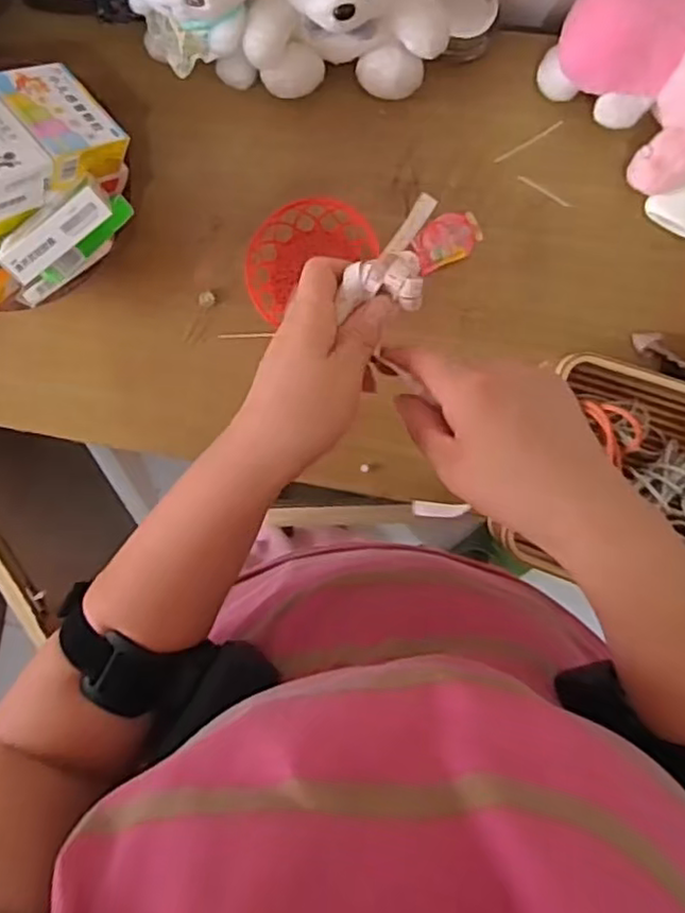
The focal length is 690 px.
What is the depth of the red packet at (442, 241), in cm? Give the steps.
Edge pixels: (413, 253), (479, 225)
True size: about 7.5 cm
Size in the image = sqrt((479 - 413)^2 + (253 - 225)^2) = 72 px
Depth = focal length * true size / size in the image = 690 * 7.5 / 72 = 71.9 cm
